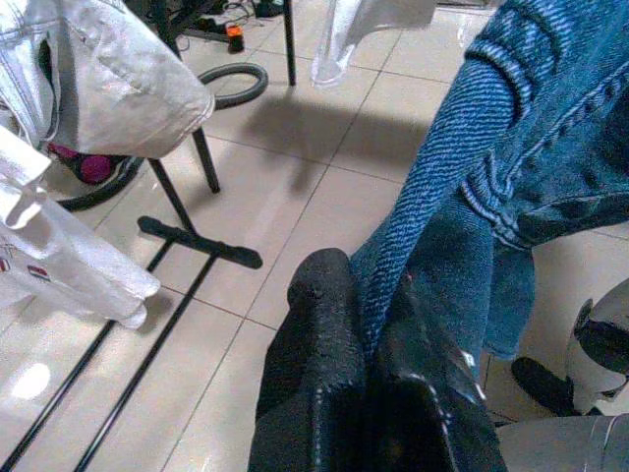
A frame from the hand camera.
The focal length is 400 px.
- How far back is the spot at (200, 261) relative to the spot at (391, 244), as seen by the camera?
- 38.0 inches.
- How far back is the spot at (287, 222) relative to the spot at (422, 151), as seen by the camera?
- 40.7 inches.
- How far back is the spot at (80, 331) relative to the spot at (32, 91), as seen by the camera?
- 20.1 inches.
